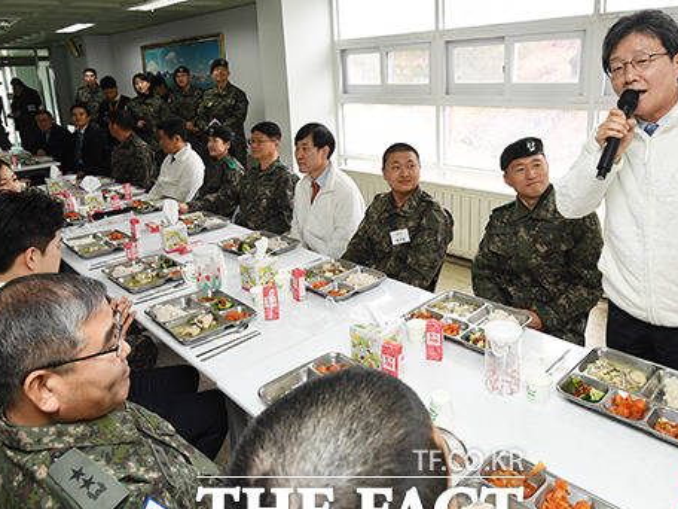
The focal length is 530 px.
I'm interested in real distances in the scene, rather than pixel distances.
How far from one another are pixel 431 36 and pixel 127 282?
3.78 metres

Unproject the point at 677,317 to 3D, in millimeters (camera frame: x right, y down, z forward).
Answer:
(1113, 208, 1686)

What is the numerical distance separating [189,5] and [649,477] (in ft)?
24.1

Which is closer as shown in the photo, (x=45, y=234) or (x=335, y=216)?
(x=45, y=234)

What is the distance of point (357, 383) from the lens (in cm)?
64

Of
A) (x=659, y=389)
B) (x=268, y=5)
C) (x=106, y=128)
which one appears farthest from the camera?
(x=106, y=128)

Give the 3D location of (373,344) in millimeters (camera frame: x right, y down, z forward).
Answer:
(118, 300, 1749)

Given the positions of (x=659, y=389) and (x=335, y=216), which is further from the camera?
(x=335, y=216)

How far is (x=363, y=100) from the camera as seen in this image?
602cm

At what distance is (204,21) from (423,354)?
7571 millimetres

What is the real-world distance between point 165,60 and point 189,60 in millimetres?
814

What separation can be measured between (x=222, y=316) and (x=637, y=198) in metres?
1.67

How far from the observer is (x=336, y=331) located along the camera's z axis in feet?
6.92

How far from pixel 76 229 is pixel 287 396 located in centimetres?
371

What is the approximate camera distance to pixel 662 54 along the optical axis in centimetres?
157

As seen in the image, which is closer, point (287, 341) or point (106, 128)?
point (287, 341)

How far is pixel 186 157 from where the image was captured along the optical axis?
4.67 m

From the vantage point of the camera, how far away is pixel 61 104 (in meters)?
12.5

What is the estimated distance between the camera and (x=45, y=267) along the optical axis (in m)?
2.04

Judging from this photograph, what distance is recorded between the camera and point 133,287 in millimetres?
2637

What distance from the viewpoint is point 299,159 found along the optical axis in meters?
3.35

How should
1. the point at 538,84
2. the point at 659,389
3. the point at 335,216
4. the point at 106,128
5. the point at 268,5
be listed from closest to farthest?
the point at 659,389
the point at 335,216
the point at 538,84
the point at 268,5
the point at 106,128

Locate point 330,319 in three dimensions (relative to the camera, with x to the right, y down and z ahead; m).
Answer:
(-0.03, 0.27, 2.23)
